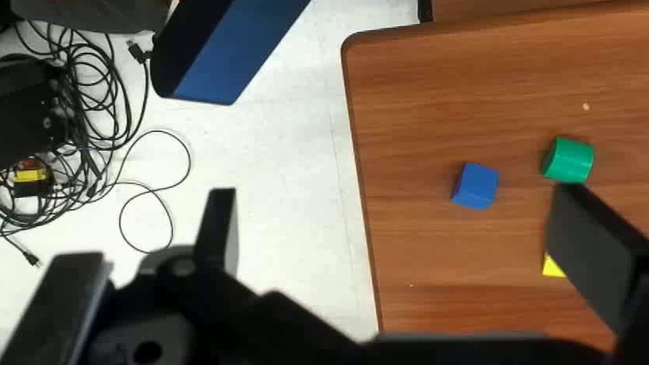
Before I do anything, I need to know how wide the blue block at pixel [474, 194] is. Round it. Maybe 3 centimeters.
The green block at pixel [568, 160] is how far from the camera? Round it. Around 48 centimeters.
How far does the blue block at pixel [474, 194] lie from the point of view of this shot? Round it. Somewhere near 51 centimeters.
